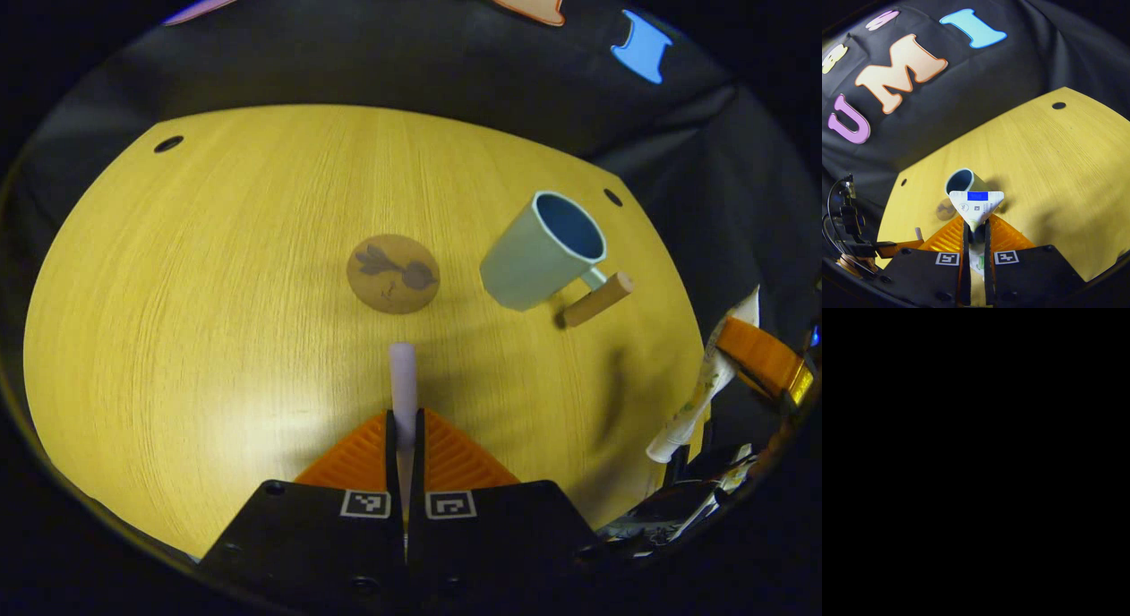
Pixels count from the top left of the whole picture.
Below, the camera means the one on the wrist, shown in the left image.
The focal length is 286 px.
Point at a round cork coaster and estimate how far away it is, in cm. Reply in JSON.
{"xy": [393, 273], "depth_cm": 25.0}
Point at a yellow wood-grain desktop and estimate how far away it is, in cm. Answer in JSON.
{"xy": [195, 313], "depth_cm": 19.1}
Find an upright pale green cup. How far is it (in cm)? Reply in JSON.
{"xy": [545, 250], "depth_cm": 18.7}
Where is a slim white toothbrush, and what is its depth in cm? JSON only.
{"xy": [403, 379], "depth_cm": 13.4}
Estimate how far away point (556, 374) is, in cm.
24.2
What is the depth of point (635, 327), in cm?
29.2
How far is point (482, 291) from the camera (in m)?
0.266
